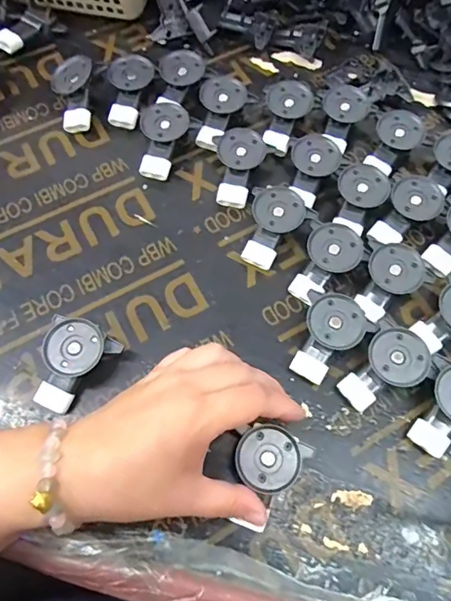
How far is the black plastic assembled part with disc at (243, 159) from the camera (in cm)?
41.7
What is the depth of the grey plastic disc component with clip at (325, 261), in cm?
37.8
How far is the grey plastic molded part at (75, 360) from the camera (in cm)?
34.4
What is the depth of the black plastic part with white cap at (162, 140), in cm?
42.7
